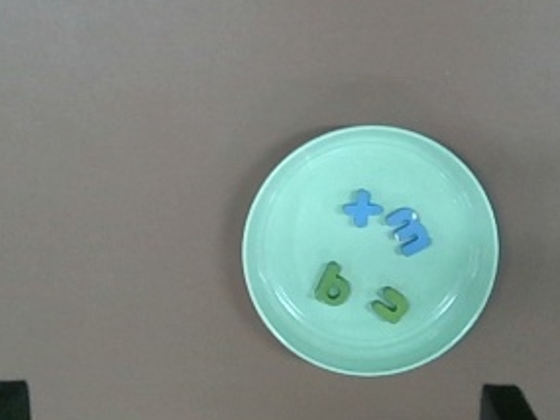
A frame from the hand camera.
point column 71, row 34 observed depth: 23.3 inches
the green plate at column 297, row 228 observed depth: 24.3 inches
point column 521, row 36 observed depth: 23.4 inches
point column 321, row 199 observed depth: 24.1 inches
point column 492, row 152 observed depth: 24.1 inches
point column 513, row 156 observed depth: 24.1 inches
